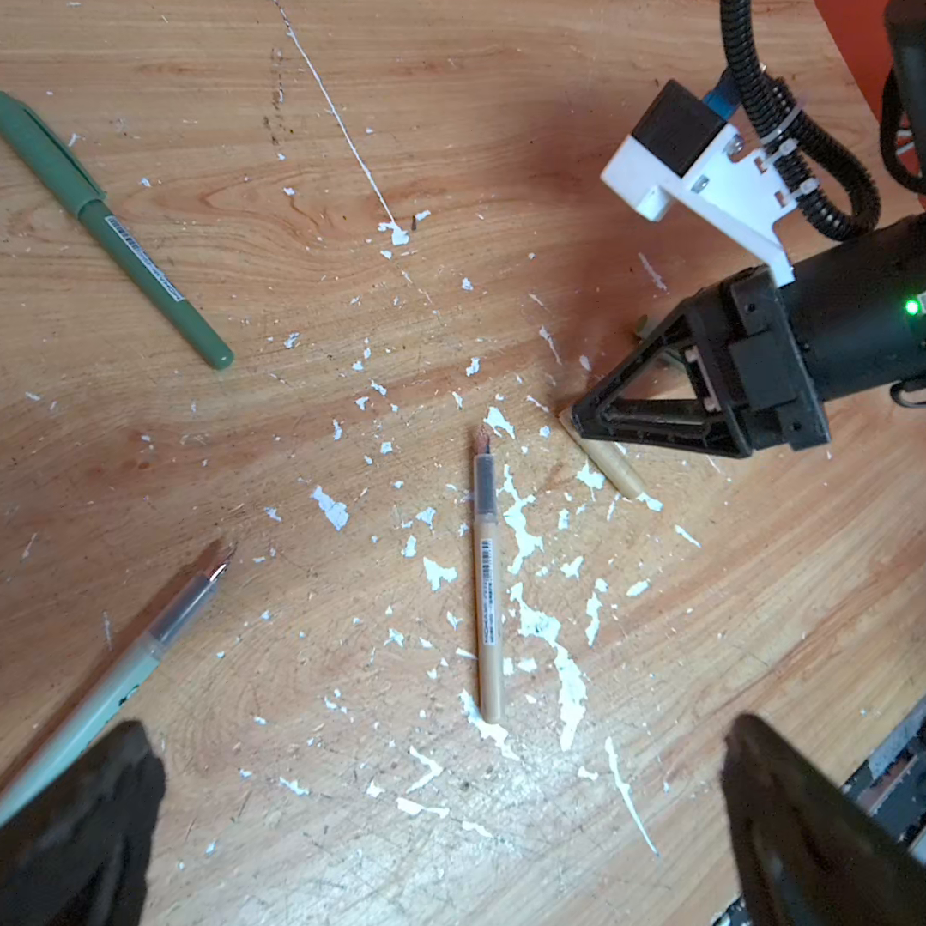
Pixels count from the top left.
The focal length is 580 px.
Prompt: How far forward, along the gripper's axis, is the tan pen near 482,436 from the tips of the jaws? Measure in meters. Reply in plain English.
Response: Only counting the approach direction, the tan pen near 482,436 is forward of the fingertip plane by 0.193 m.

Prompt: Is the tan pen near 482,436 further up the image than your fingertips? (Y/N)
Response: Y.

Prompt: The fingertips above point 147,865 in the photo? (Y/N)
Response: Y.

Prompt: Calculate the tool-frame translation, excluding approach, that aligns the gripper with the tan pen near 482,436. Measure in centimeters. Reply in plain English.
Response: To line the gripper up with the tan pen near 482,436 in its own frame, it should move 2.9 cm to the right and 4.9 cm down.

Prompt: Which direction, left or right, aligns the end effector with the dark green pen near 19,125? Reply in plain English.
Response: From the hand's current position, the dark green pen near 19,125 is to the left.

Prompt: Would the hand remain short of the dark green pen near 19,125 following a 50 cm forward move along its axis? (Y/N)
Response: N

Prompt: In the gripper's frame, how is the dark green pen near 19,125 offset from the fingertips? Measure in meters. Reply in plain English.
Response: The hand-frame displacement from the fingertips to the dark green pen near 19,125 is 0.165 m to the left, 0.082 m up and 0.202 m forward.

